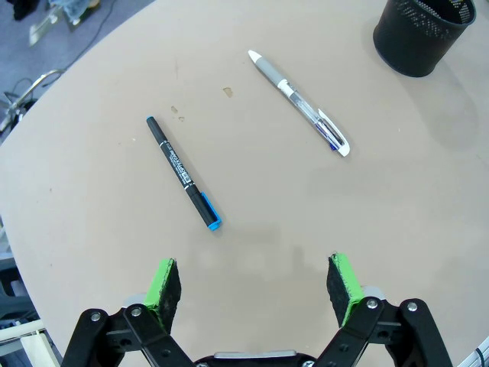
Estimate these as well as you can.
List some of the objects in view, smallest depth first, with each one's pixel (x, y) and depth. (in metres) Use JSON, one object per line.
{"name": "black mesh pen holder", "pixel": [411, 37], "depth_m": 0.192}
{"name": "white ballpoint pen", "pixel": [325, 126], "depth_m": 0.244}
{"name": "black marker pen", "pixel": [209, 215], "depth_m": 0.247}

